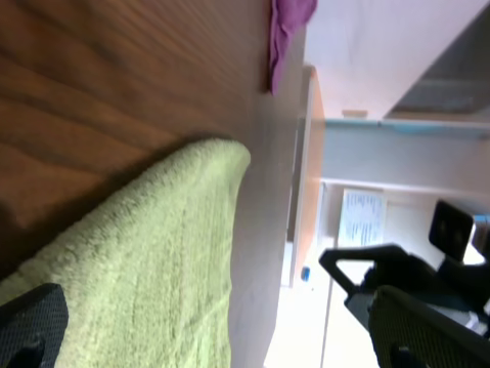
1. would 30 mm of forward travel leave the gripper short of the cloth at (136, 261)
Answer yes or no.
Yes.
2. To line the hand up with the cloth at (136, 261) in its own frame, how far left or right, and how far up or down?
Left 39 mm, down 38 mm.
